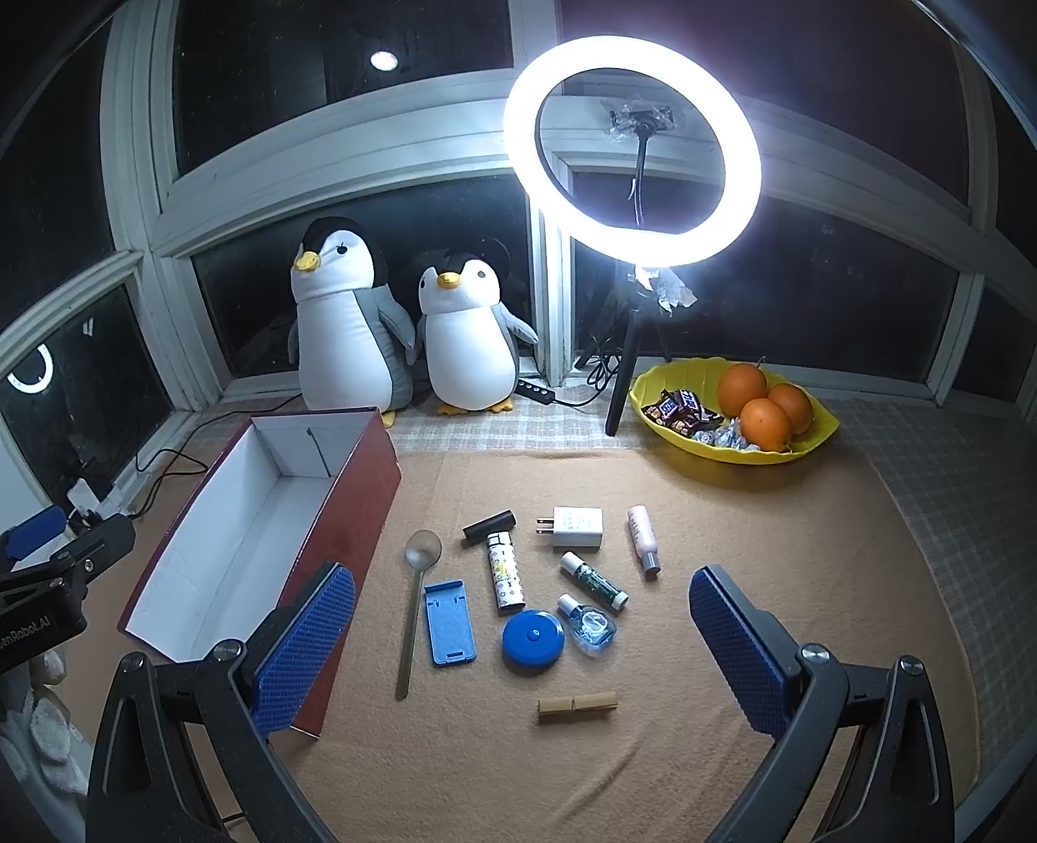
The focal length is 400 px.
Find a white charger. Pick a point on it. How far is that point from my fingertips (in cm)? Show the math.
Where the fingertips would meet: pixel (523, 560), depth ≈ 12.9 cm
White charger: pixel (574, 525), depth ≈ 37.1 cm
Ahead = object depth − fingertip depth = 37.1 − 12.9 = 24.2 cm
Right of the fingertips ≈ 5.0 cm
Down from the fingertips ≈ 3.5 cm
Straight-line distance = √(ahead² + right² + down²) = √(24.2² + 5.0² + 3.5²) = 25.0 cm
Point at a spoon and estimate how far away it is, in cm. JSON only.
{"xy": [422, 551], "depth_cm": 37.3}
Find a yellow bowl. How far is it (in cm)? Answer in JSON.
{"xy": [697, 373], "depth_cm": 54.3}
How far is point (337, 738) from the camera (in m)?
0.236
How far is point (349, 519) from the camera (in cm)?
33.3
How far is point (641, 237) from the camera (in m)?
0.371
